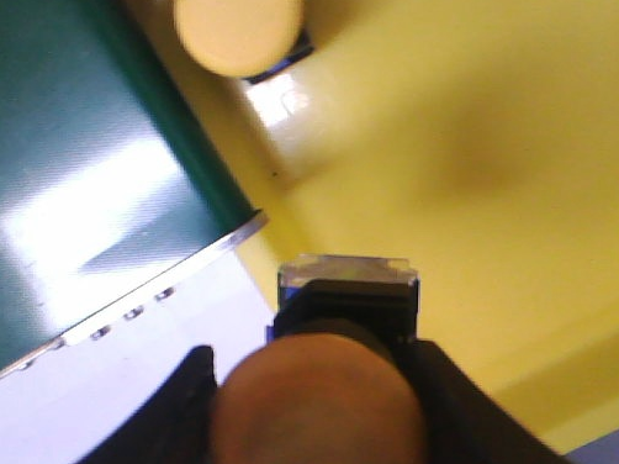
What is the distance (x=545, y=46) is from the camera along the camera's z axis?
25.8 centimetres

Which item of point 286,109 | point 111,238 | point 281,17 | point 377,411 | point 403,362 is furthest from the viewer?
point 286,109

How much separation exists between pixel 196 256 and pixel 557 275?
0.169 meters

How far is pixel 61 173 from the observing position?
0.678ft

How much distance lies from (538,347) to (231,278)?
0.489 feet

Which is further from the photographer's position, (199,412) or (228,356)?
(228,356)

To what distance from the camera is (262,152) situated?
27.0 cm

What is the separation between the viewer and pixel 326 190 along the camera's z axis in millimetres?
276

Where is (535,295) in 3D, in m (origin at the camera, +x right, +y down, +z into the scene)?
(0.105, 0.029, 0.284)

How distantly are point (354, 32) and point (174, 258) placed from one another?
12.4 cm

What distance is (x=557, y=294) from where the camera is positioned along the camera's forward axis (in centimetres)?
28.3

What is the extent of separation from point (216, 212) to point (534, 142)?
0.481ft

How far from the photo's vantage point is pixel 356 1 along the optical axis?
25.6cm

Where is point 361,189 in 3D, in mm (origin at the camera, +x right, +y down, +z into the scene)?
(24, -19, 275)

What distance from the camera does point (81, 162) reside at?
0.675 ft

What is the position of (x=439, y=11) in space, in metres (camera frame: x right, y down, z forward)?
(0.055, -0.093, 0.256)

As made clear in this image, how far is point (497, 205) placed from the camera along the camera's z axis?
27.4 centimetres

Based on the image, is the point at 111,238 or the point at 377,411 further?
the point at 111,238

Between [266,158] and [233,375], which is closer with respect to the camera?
[233,375]

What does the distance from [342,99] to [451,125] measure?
0.162ft

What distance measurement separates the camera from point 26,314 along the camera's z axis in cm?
21.9

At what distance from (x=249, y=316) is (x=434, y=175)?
0.357 feet

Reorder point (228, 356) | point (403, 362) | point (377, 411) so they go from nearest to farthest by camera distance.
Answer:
point (377, 411) < point (403, 362) < point (228, 356)
